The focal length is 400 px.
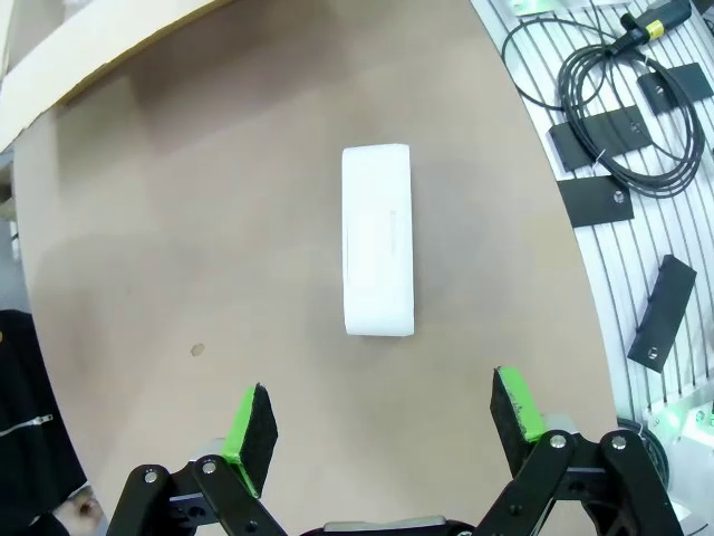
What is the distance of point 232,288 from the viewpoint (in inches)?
13.93

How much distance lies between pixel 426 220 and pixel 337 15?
22.6 cm

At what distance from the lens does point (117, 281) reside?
1.215 feet

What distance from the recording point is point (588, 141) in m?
0.43

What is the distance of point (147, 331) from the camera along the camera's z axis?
365mm

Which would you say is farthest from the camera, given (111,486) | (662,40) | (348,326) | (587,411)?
(662,40)

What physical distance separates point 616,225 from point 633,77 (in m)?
0.23

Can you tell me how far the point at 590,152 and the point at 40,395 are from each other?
82.5cm

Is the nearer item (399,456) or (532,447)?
(532,447)

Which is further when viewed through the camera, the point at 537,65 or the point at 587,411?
the point at 537,65

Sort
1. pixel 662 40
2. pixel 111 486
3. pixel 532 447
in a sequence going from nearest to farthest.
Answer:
pixel 532 447, pixel 111 486, pixel 662 40

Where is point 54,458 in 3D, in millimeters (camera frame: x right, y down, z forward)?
(-448, 276, 432)

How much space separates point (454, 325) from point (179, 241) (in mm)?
265

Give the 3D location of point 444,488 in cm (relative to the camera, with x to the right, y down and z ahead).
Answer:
(8.3, 20.0, 33.1)

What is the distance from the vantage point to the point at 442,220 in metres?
0.33

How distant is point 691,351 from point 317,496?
1.774ft

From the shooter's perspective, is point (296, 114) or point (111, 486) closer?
point (296, 114)

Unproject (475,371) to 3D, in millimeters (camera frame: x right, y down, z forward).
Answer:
(103, 84, 329)

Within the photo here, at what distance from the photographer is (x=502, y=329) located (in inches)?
12.85

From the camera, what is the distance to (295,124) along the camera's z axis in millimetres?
348

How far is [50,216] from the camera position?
38.5cm

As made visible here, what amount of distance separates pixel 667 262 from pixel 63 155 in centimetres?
78.3

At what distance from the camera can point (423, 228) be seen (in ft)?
1.10
